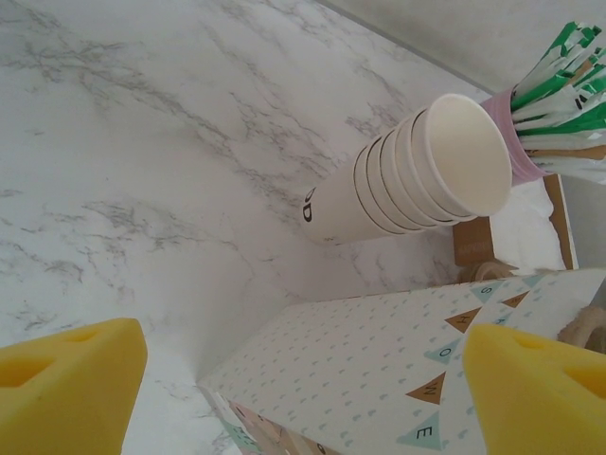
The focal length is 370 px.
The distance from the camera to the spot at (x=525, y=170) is 0.379 m.
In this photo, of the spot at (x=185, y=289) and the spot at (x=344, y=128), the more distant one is the spot at (x=344, y=128).
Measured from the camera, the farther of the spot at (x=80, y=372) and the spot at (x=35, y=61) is the spot at (x=35, y=61).
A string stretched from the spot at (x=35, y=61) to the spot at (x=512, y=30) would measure 0.639 m.
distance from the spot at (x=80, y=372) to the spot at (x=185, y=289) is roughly 0.257 m
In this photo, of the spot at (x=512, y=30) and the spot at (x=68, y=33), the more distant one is the spot at (x=512, y=30).
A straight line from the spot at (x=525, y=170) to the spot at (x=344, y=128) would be 0.208 m long.
